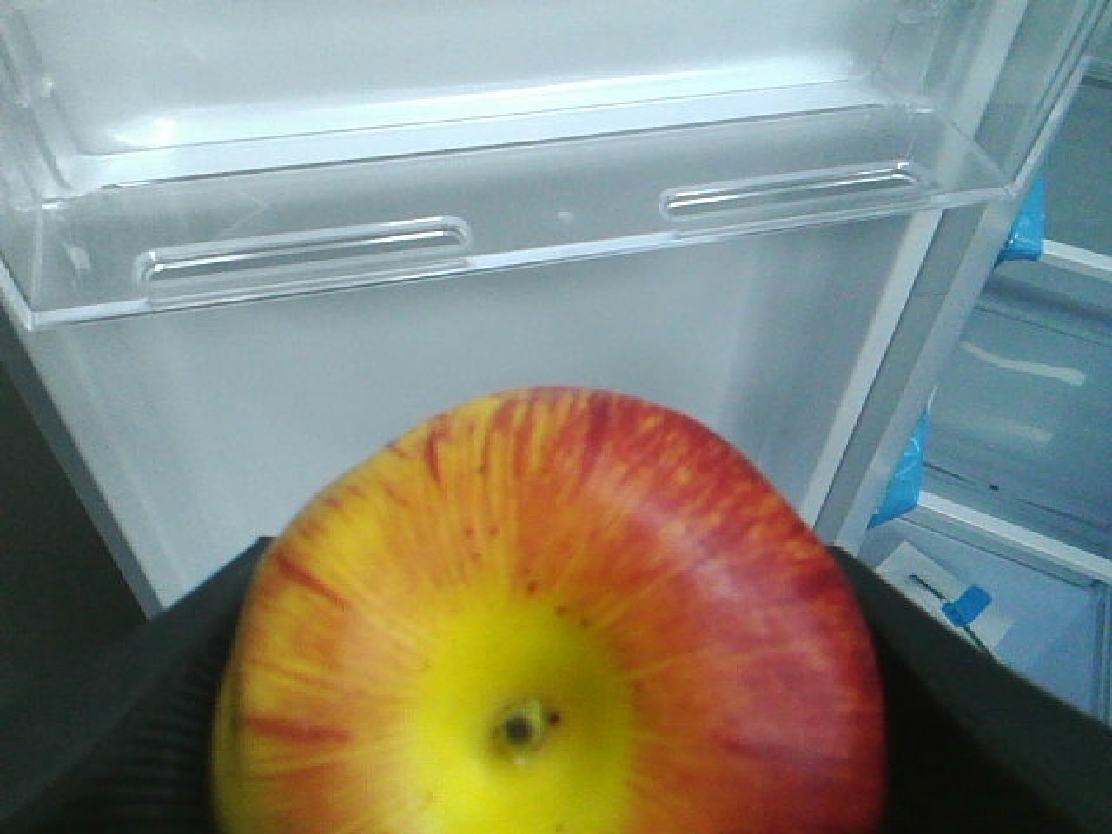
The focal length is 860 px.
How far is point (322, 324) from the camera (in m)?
0.347
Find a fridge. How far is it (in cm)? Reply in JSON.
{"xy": [299, 226], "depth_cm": 23.9}
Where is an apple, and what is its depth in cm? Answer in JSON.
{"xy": [553, 617], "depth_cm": 8.2}
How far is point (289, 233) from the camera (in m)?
0.237
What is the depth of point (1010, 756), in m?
0.070
